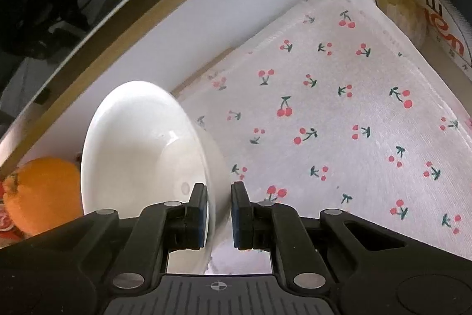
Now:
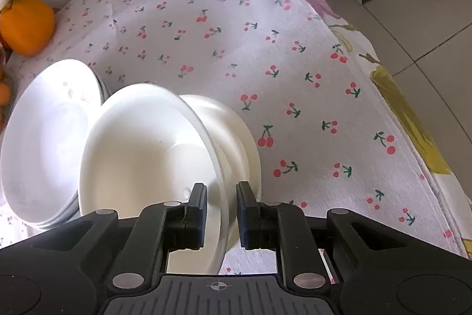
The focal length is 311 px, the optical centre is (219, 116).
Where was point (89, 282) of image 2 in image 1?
on the gripper
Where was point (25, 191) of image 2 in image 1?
out of view
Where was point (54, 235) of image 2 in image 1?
on the gripper
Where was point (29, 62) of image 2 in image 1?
hidden
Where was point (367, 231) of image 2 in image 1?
on the gripper
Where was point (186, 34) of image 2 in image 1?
out of view
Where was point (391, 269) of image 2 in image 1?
on the gripper
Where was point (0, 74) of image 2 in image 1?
hidden
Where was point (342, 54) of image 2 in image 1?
out of view
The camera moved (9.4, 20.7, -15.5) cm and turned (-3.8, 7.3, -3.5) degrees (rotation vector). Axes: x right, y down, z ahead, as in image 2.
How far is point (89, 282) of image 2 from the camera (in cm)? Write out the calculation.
Same point in image 1: it moves with the camera, so can't triangulate
Depth ~ 5.4 cm
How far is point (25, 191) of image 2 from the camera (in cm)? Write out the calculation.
Same point in image 1: out of view, so can't triangulate
Depth ~ 28.1 cm
